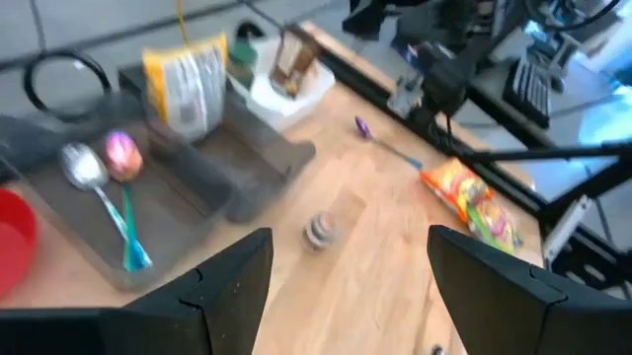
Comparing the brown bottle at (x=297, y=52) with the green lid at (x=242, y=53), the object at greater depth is the brown bottle.
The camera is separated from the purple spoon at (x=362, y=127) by 25.0 inches.
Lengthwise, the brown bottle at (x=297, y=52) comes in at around 4.2 inches.
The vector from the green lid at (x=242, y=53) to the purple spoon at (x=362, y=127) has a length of 10.5 inches.
